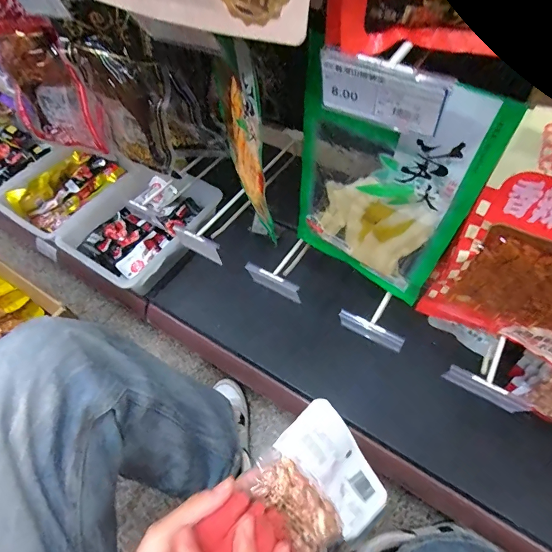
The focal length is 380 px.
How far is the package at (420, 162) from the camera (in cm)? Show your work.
Opposite edges: (309, 36), (527, 110)
Actual size ≈ 23.0 cm
Size in the image = √((527 − 309)² + (110 − 36)²) = 230 px
Distance = focal length × actual size / size in the image = 380 × 23.0 / 230 = 38.0 cm
